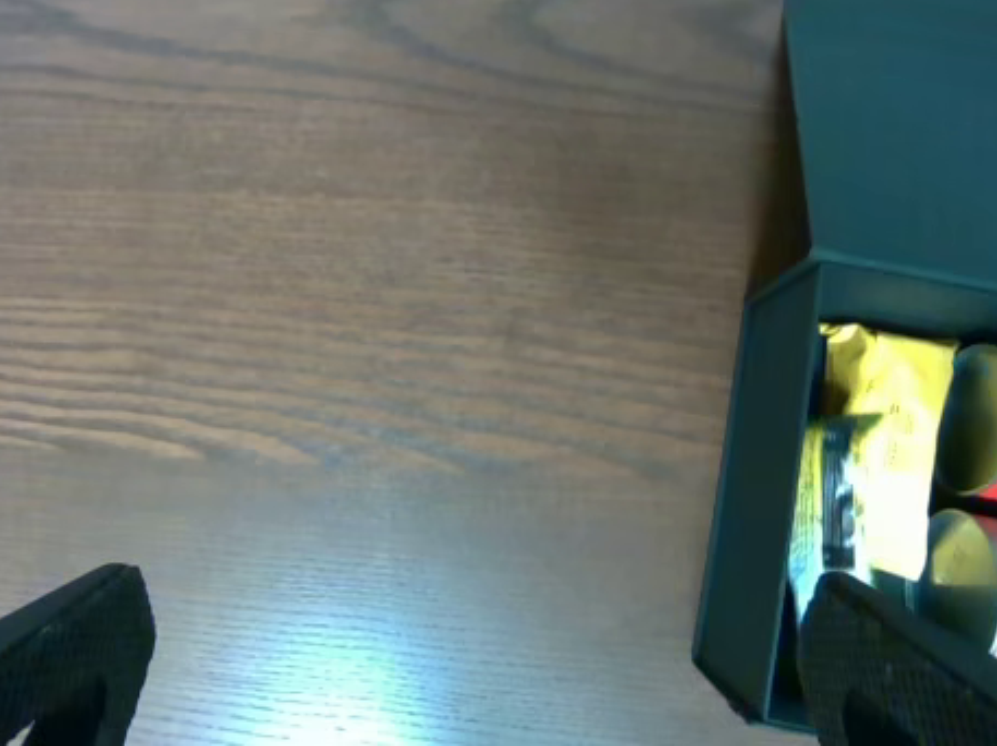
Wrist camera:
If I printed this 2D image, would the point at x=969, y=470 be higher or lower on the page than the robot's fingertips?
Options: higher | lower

higher

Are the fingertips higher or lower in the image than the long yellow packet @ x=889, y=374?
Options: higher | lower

lower

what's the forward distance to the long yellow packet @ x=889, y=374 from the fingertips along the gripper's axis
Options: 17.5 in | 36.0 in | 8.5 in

8.5 in

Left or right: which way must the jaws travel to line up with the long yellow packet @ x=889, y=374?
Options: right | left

right

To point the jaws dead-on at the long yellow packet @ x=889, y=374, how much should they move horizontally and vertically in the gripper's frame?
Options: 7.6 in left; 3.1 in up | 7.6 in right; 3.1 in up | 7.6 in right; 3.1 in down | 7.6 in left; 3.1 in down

7.6 in right; 3.1 in down

